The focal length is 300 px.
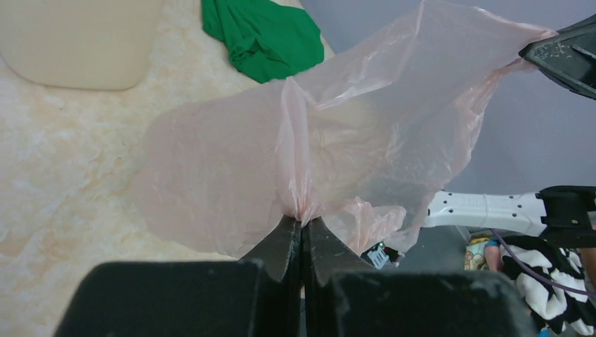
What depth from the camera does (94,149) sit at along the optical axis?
0.46 m

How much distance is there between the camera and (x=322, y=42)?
80.2 centimetres

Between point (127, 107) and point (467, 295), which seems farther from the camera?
point (127, 107)

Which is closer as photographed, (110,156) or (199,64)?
(110,156)

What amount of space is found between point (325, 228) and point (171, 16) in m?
0.66

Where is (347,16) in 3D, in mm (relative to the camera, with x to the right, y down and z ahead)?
(126, -432, 857)

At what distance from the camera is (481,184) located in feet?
2.69

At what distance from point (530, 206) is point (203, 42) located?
2.308 feet

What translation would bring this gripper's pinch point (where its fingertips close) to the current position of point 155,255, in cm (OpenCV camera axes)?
(-22.3, 11.3, 30.8)

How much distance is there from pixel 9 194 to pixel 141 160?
0.536 ft

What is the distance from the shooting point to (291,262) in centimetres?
8.6

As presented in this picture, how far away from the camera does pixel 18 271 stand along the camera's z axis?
37.3cm

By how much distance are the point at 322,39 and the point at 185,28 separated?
15.03 inches

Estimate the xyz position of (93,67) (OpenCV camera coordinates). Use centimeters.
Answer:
(-33.6, -16.3, 48.1)

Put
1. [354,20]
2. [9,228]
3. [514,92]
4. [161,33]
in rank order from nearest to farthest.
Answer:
[9,228]
[161,33]
[514,92]
[354,20]

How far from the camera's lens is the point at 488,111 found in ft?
2.38

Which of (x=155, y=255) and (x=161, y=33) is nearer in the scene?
(x=155, y=255)

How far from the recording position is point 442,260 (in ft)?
2.59

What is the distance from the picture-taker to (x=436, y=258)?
78.1cm

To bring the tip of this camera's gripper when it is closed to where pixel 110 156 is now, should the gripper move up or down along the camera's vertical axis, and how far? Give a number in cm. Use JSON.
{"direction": "up", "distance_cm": 3.8}

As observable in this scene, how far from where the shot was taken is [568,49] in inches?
10.05

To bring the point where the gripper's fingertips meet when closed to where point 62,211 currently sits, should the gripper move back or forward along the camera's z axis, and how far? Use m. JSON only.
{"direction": "forward", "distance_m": 0.266}

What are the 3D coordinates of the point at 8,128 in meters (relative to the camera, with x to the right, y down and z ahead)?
(-0.407, -0.056, 0.416)

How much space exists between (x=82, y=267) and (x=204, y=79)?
0.39 m

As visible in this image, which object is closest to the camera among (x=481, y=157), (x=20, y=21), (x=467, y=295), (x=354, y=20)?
(x=467, y=295)

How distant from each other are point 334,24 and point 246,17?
0.31 metres

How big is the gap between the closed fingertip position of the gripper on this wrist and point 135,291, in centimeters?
11.8
